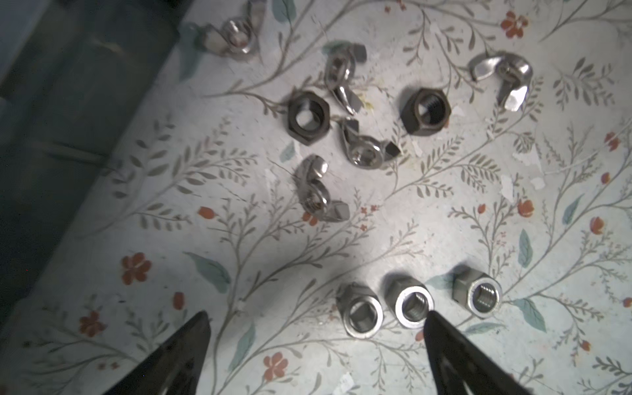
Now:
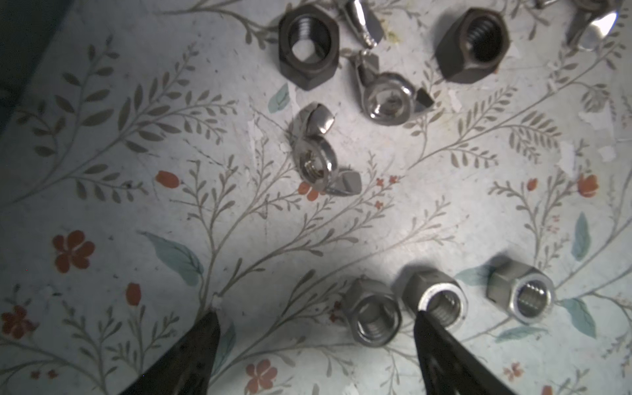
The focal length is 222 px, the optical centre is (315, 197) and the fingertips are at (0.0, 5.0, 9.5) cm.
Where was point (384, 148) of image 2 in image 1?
[366, 185]
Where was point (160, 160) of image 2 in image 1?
[201, 198]
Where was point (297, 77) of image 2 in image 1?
[300, 138]
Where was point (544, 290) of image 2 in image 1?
[494, 290]
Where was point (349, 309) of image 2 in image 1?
[343, 310]
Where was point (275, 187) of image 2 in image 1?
[285, 216]
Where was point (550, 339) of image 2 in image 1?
[508, 333]
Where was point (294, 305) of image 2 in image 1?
[300, 307]
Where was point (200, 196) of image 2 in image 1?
[230, 224]
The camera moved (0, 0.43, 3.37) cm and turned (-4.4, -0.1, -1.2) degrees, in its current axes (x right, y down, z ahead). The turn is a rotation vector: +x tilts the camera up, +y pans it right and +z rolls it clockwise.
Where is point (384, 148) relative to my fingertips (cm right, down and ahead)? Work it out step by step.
In image 1: (366, 185)
Lens distortion: small, but non-square pixels can throw off triangulation
Depth ≈ 10.2 cm
Right of the camera ≈ 3.2 cm
Down from the camera ≈ -2.1 cm
Offset = (right, down, depth) − fingertips = (3.2, -2.1, 10.2) − (0.0, 5.0, 9.5) = (3.2, -7.1, 0.7) cm
If I closed now, would that point be between the fingertips? no
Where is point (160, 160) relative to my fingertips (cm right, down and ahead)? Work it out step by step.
In image 1: (201, 198)
Lens distortion: small
With the camera's turn undone = (201, 198) rotated by (4.4, 0.1, 1.2) degrees = (201, 179)
Parallax in x = 201 − 160 = 41 px
Pixels from centre = 201 − 315 = -114 px
Depth = (focal length × move right − pixels from centre × move ahead) / parallax = (222 × 0 − (-114) × 3.37) / 41 = (0 − (-384.18)) / 41 = 384.18 / 41 = 9.4 cm
Right of the camera = (x − centre x) × depth / focal length = (160 − 315) × 9.4 / 222 = -6.6 cm
Down from the camera = (y − centre y) × depth / focal length = (160 − 197) × 9.4 / 222 = -1.6 cm
Offset = (right, down, depth) − fingertips = (-6.6, -1.6, 9.4) − (0.0, 5.0, 9.5) = (-6.6, -6.6, -0.1) cm
If I closed now, would that point be between the fingertips? no
